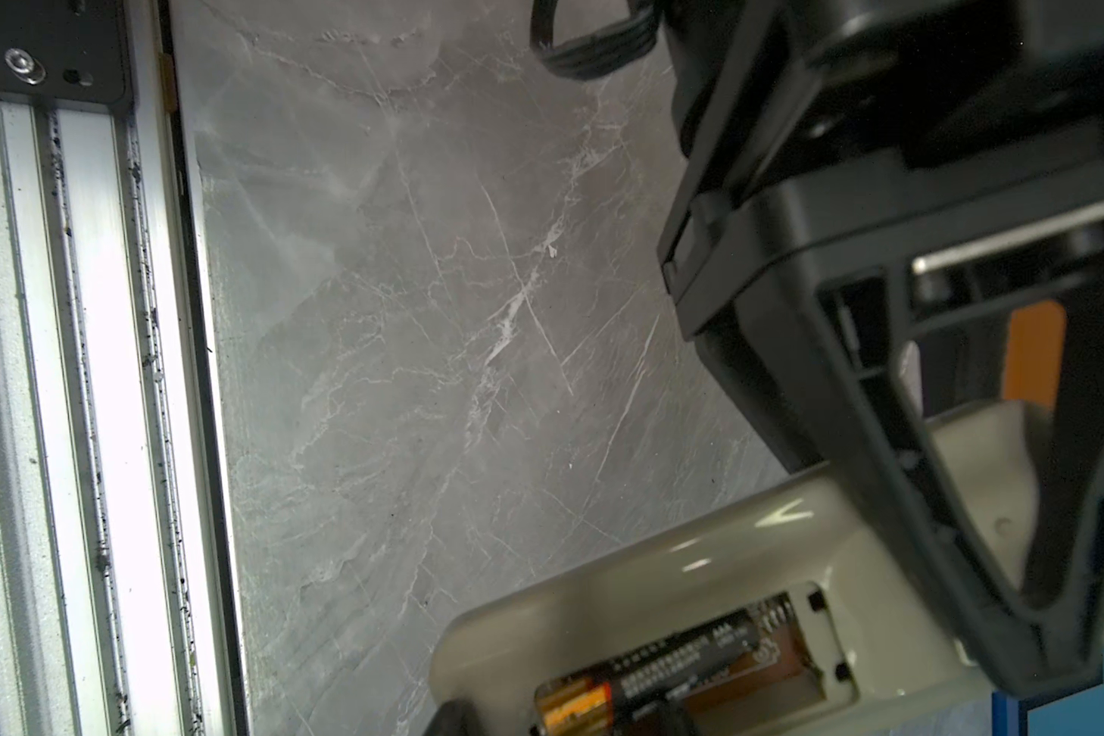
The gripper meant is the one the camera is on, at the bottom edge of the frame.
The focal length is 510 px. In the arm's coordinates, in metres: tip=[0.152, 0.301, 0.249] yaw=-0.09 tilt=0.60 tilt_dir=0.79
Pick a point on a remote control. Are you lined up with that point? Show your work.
Remote control: pixel (687, 564)
Where the gripper would land, going straight down: (563, 727)
Gap right in the picture ≈ 0.024 m
Gap up in the picture ≈ 0.028 m
Picture right, in the arm's axes = (cos(yaw), sin(yaw)) = (cos(-0.09), sin(-0.09)) = (0.996, -0.090)
Picture up, in the arm's axes = (-sin(yaw), cos(yaw)) = (0.090, 0.996)
Move = gap right · picture right + gap up · picture up = 0.024 · (0.996, -0.090) + 0.028 · (0.090, 0.996) = (0.026, 0.026) m
Target = tip + move = (0.152, 0.301) + (0.026, 0.026) = (0.178, 0.327) m
Distance to move = √(0.026² + 0.026²) = 0.037 m
Lined up (within 0.02 m)? 0.037 ≥ 0.02, so no
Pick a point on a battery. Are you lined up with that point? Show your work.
Battery: pixel (679, 659)
Where the gripper would land, going straight down: (563, 727)
Gap right in the picture ≈ 0.021 m
Gap up in the picture ≈ 0.012 m
Picture right, in the arm's axes = (cos(yaw), sin(yaw)) = (cos(-0.09), sin(-0.09)) = (0.996, -0.090)
Picture up, in the arm's axes = (-sin(yaw), cos(yaw)) = (0.090, 0.996)
Move = gap right · picture right + gap up · picture up = 0.021 · (0.996, -0.090) + 0.012 · (0.090, 0.996) = (0.022, 0.010) m
Target = tip + move = (0.152, 0.301) + (0.022, 0.010) = (0.174, 0.311) m
Distance to move = √(0.022² + 0.010²) = 0.024 m
Lined up (within 0.02 m)? 0.024 ≥ 0.02, so no
